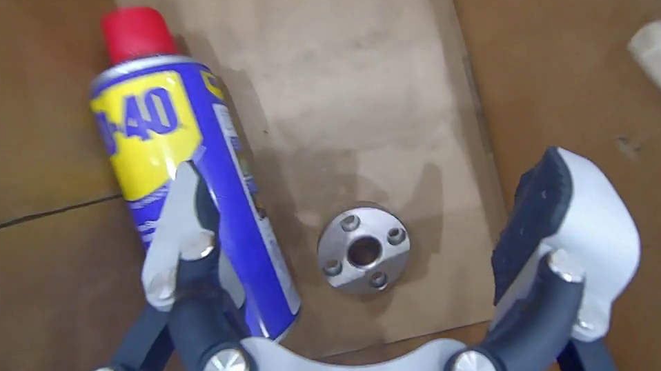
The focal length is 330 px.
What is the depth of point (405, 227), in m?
0.215
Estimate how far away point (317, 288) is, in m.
0.218
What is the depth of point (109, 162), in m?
0.165
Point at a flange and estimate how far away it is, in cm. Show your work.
Location: (363, 251)
Edge pixels: (317, 249), (410, 249)
Size in the image = 410 - 317 = 93 px
Physical size: about 6.0 cm
Depth = focal length * physical size / size in the image = 330 * 6.0 / 93 = 21.3 cm
